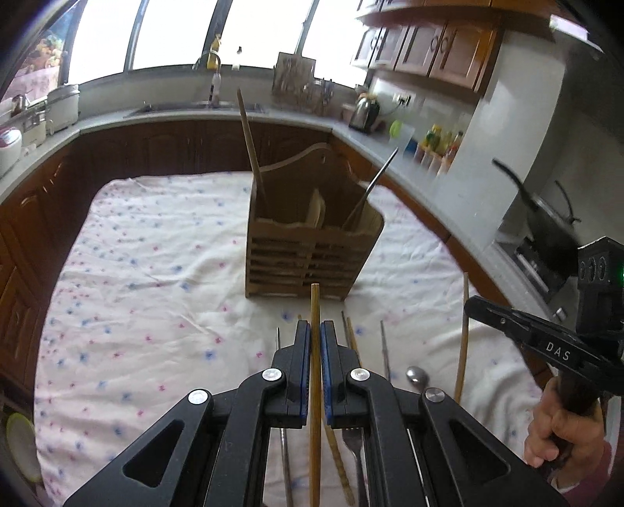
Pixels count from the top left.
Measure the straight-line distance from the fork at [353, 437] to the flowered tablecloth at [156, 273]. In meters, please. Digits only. 0.319
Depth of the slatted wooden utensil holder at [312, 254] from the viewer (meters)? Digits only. 0.272
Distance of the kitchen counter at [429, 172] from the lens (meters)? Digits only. 0.973
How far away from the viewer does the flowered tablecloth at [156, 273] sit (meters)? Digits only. 0.280
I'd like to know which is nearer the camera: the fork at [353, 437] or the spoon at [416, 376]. fork
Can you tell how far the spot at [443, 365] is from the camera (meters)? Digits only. 0.293
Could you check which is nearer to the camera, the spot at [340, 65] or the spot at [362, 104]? spot at [362, 104]
